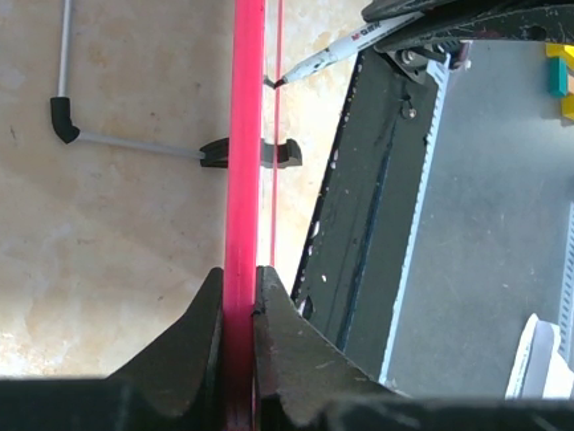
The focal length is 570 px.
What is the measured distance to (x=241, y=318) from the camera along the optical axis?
116 mm

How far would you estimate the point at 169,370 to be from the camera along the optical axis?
0.285 ft

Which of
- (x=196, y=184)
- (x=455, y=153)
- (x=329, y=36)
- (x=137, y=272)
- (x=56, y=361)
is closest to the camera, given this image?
(x=56, y=361)

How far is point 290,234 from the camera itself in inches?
17.35

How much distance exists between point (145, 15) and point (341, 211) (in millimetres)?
223

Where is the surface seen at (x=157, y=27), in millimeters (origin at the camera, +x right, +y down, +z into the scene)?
(-85, -123, 365)

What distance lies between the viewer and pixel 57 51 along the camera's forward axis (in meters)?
0.315

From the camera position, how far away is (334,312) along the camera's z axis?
18.47 inches

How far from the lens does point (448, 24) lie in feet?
0.870

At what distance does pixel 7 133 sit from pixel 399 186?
356 mm

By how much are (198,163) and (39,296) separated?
0.136 m

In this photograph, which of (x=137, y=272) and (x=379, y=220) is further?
(x=379, y=220)

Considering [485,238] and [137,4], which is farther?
[485,238]

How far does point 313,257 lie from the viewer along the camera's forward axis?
455mm

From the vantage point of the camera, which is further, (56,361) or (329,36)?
(329,36)

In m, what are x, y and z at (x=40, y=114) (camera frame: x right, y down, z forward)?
(-0.137, -0.056, 0.306)

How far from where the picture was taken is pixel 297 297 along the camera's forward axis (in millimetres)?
440

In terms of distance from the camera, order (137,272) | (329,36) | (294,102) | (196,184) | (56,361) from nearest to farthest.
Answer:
(56,361) → (137,272) → (196,184) → (294,102) → (329,36)

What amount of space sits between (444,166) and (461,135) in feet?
0.181

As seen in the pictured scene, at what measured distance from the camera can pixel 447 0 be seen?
25.7 centimetres

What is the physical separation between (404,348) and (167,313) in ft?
0.844

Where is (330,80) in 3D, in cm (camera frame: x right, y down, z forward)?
(3.6, -11.5, 48.8)

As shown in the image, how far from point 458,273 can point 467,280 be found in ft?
0.062
